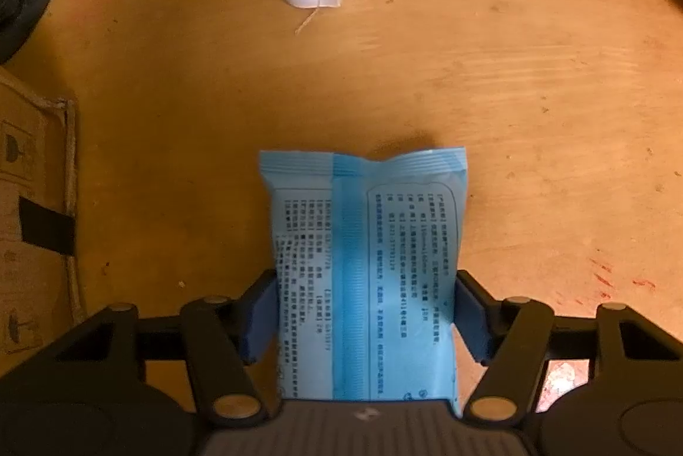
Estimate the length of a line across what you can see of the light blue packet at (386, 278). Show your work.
Actual size: about 5.5 cm
Endpoints: (278, 280), (454, 277)
Size in the image = sqrt((454 - 278)^2 + (280 - 277)^2) = 176 px
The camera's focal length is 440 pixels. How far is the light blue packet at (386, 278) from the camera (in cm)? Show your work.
Distance = focal length * actual size / size in the image = 440 * 5.5 / 176 = 13.8 cm
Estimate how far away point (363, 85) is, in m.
0.18
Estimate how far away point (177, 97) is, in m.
0.18
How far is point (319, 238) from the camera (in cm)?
13.4
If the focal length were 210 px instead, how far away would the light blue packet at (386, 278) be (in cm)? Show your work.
Distance = focal length * actual size / size in the image = 210 * 5.5 / 176 = 6.6 cm
